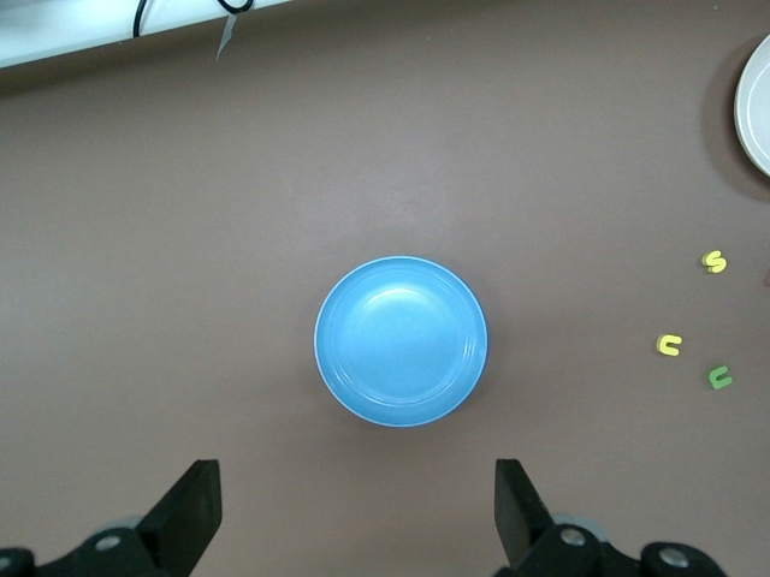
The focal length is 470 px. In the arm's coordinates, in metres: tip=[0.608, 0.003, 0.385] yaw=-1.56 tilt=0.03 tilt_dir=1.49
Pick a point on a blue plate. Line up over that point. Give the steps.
Blue plate: at (402, 339)
Spot straight below the gripper: (390, 318)
Error right in the picture ≈ 0.014 m
Error up in the picture ≈ -0.025 m
Picture right, in the arm's axes = (cos(yaw), sin(yaw)) = (cos(-1.56), sin(-1.56)) = (0.011, -1.000)
Picture up, in the arm's axes = (-sin(yaw), cos(yaw)) = (1.000, 0.011)
Move = error right × picture right + error up × picture up = 0.014 × (0.011, -1.000) + (-0.025) × (1.000, 0.011) = (-0.025, -0.014) m
Target = tip + move = (0.608, 0.003) + (-0.025, -0.014) = (0.583, -0.011) m
Length of the move = √((-0.025)² + (-0.014)²) = 0.029 m
Lined up already (within 0.02 m)? 0.029 ≥ 0.02, so no
